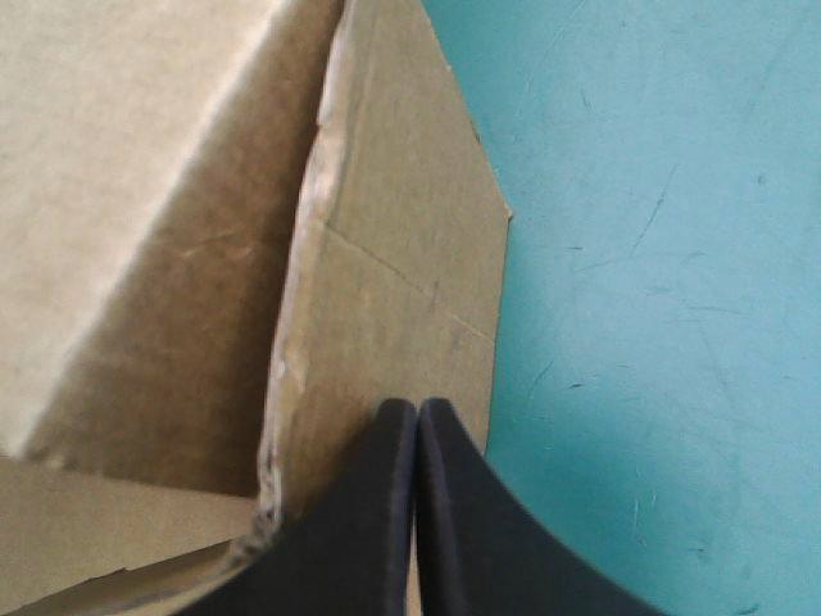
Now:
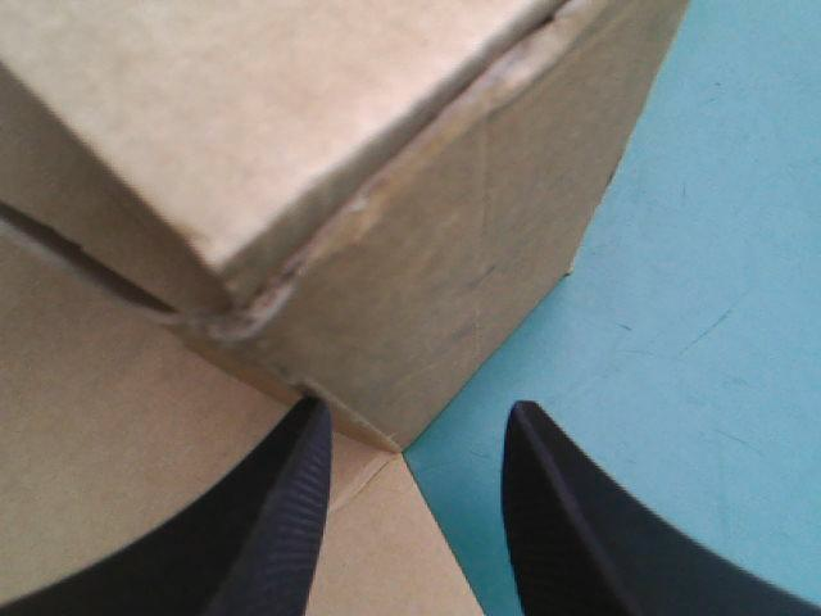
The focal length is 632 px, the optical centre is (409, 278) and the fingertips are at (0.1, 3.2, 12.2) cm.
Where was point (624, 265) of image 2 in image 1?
[553, 191]
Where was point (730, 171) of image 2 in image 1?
[620, 61]
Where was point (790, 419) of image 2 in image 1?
[753, 268]
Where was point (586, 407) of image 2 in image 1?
[568, 333]
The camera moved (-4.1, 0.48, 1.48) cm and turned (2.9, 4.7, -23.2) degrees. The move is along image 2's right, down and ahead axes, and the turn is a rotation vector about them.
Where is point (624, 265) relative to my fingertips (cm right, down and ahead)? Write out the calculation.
In image 1: (553, 191)
Lens distortion: small
With the camera's turn undone = (553, 191) rotated by (-2.9, -4.7, 23.2) degrees = (516, 276)
Parallax in x = 516 - 624 = -108 px
Pixels from centre = 516 - 409 = 107 px
Depth = (focal length * move right - pixels from centre * move ahead) / parallax = (632 * (-4.1) - 107 * 1.48) / (-108) = (-2591.2 - 158.36) / (-108) = -2749.56 / (-108) = 25.5 cm
Right of the camera = (x - centre x) * depth / focal length = (624 - 409) * 25.5 / 632 = 8.7 cm
Down from the camera = (y - centre y) * depth / focal length = (265 - 278) * 25.5 / 632 = -0.5 cm
Offset = (right, down, depth) - fingertips = (8.7, -0.5, 25.5) - (0.1, 3.2, 12.2) = (8.6, -3.7, 13.3) cm
Between the fingers? no
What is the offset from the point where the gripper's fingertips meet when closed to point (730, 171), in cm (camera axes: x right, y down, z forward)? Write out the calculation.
In image 1: (620, 61)
Lens distortion: small
With the camera's turn undone = (620, 61) rotated by (-2.9, -4.7, 23.2) degrees = (622, 187)
Parallax in x = 622 - 730 = -108 px
Pixels from centre = 622 - 409 = 213 px
Depth = (focal length * move right - pixels from centre * move ahead) / parallax = (632 * (-4.1) - 213 * 1.48) / (-108) = (-2591.2 - 315.24) / (-108) = -2906.44 / (-108) = 26.9 cm
Right of the camera ≈ 13.5 cm
Down from the camera ≈ -4.5 cm
Offset = (right, down, depth) - fingertips = (13.5, -4.5, 26.9) - (0.1, 3.2, 12.2) = (13.4, -7.7, 14.7) cm
Between the fingers? no
